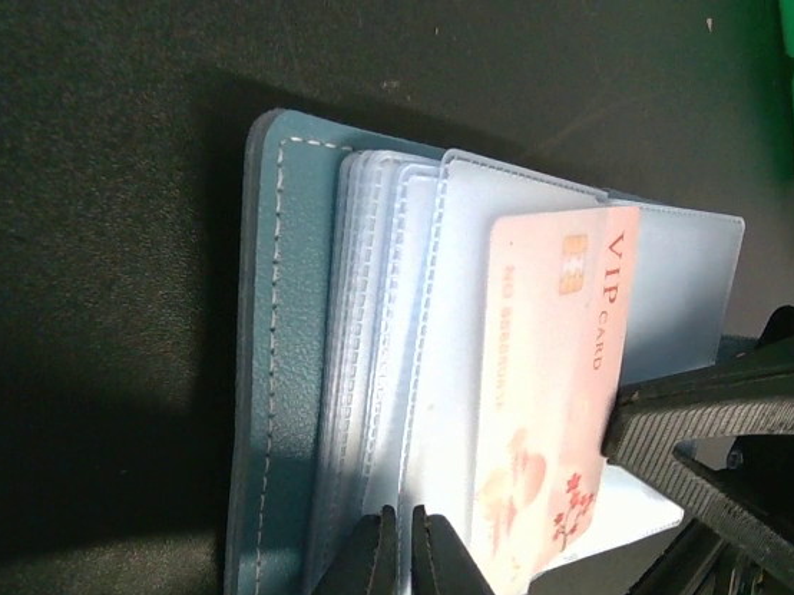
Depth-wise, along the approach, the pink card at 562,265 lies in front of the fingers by 0.035 metres.
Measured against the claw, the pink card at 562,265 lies right.
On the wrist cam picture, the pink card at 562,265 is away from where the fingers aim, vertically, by 0.038 metres up.
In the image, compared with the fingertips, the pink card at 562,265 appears higher.
